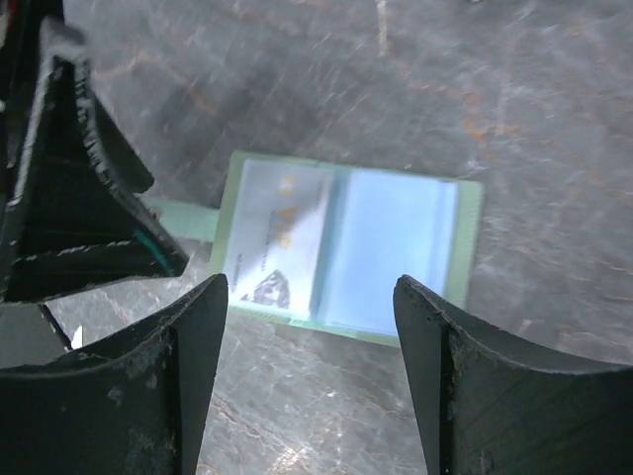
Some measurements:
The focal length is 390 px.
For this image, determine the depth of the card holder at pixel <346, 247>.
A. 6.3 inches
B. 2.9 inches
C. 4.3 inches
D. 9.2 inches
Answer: D
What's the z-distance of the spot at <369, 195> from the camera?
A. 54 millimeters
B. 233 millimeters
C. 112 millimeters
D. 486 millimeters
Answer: B
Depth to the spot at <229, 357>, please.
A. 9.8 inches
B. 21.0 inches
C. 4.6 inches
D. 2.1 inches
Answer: A
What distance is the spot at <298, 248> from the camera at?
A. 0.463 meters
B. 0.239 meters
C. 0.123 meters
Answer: B
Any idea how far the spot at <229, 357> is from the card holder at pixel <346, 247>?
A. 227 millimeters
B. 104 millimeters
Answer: B
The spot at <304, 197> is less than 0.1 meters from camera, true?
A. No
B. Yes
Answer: A
